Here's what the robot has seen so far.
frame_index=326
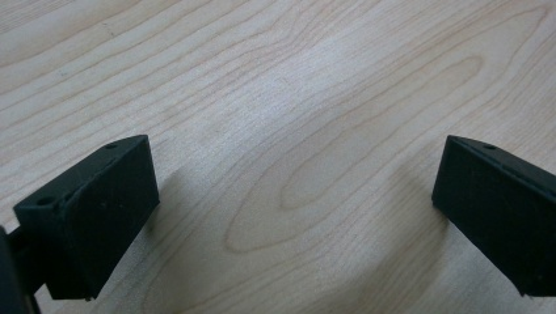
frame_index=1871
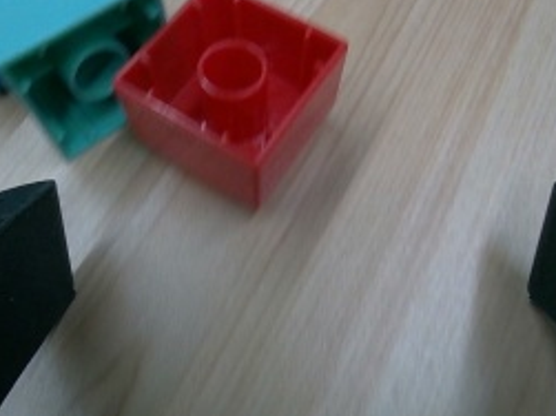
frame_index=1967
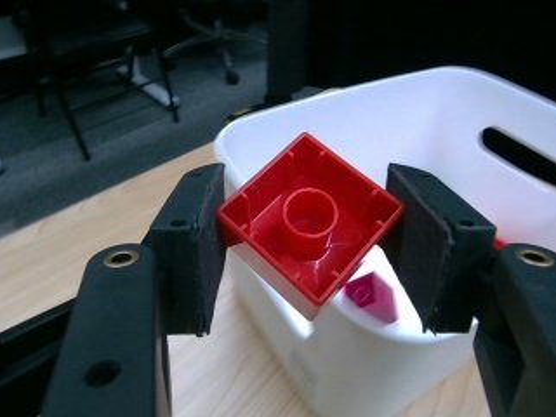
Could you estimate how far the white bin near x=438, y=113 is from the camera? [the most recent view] 0.358 meters
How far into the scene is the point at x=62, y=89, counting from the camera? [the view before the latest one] 0.098 meters
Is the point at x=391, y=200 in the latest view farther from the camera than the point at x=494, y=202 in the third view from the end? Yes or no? yes
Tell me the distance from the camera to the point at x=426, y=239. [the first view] 0.091 meters
